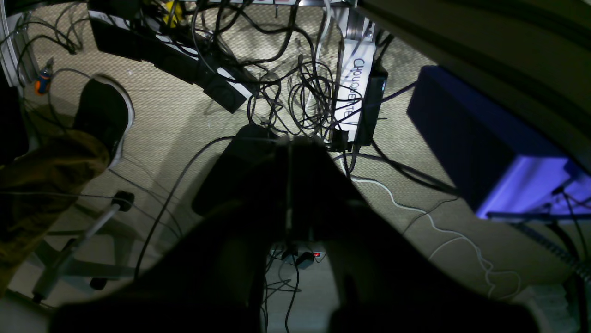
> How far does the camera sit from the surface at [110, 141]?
0.621m from the camera.
